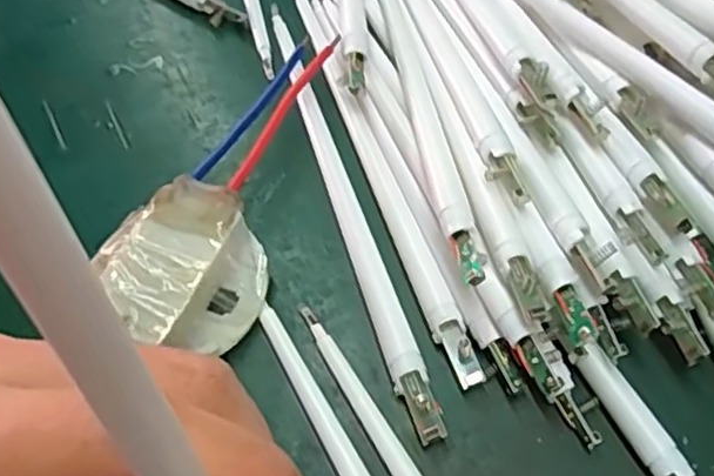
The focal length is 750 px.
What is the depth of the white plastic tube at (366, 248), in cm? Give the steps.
Opposite edges: (300, 99), (437, 443)
Real size ~ 13.8 cm
Size in pixels = sqrt((437 - 300)**2 + (443 - 99)**2) = 370 px
Distance from the camera = focal length * real size / size in pixels = 750 * 13.8 / 370 = 28.0 cm
